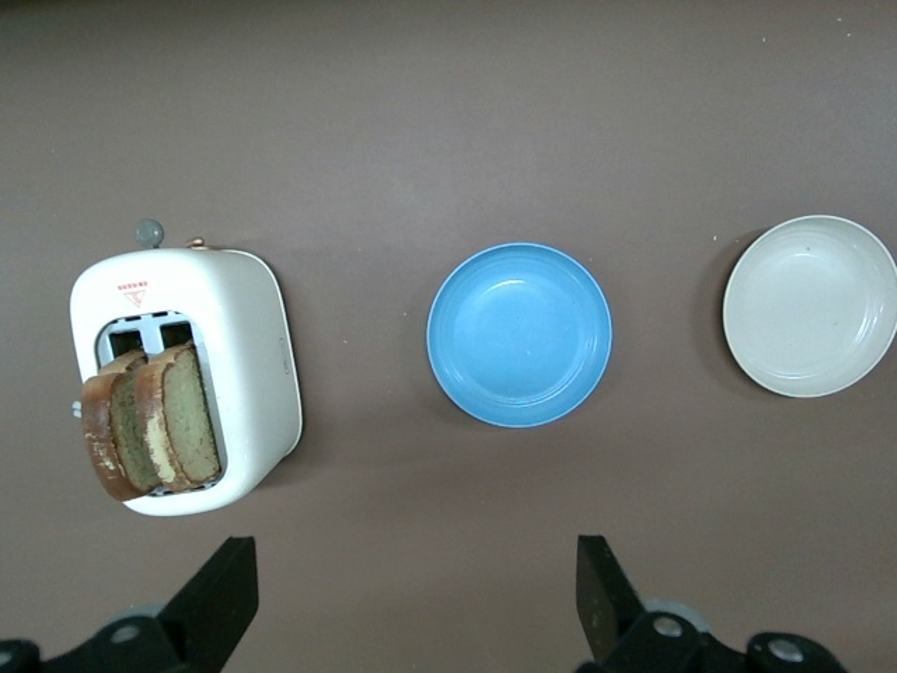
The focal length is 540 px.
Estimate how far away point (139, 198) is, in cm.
57.8
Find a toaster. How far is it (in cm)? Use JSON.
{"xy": [150, 300], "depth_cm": 43.2}
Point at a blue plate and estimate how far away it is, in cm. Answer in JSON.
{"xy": [519, 328], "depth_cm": 59.8}
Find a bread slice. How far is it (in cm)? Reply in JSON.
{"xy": [170, 396], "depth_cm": 39.5}
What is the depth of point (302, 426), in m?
0.612
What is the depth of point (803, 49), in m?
0.577
